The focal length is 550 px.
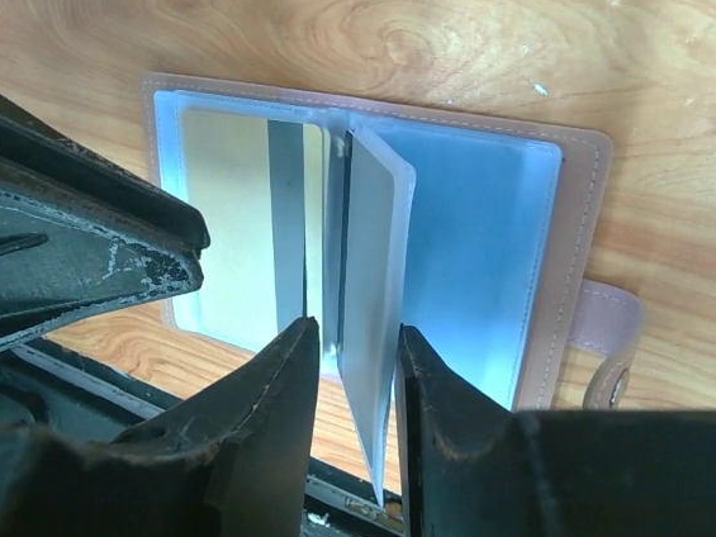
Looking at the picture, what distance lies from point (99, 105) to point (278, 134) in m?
0.090

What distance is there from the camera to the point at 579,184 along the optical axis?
0.465 feet

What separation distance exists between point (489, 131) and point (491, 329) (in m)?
0.059

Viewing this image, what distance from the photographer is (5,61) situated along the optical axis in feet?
0.755

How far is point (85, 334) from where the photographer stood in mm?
277

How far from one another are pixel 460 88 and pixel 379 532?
19.1 cm

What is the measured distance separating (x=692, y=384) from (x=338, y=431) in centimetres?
12.8

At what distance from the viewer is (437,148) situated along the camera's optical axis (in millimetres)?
151

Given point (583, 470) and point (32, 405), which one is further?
point (32, 405)

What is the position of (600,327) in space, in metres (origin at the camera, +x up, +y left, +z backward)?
(-0.017, -0.070, -0.153)

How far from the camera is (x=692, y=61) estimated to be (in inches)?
4.83

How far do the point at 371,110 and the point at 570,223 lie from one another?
0.216 feet

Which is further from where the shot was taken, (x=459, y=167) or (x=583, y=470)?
(x=459, y=167)

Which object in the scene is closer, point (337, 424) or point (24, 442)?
point (24, 442)

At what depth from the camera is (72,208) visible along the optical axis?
11.9 centimetres

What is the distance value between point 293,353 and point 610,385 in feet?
0.323

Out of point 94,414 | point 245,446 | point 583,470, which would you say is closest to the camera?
point 583,470

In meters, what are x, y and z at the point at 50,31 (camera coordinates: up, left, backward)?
(0.092, 0.119, -0.212)

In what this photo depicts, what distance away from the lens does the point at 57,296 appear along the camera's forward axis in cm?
13.2

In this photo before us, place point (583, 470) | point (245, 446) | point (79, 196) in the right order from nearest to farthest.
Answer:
point (583, 470) → point (245, 446) → point (79, 196)

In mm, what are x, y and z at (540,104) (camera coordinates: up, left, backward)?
(43, -48, -141)

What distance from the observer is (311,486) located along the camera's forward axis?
0.252m

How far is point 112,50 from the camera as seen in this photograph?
0.201m
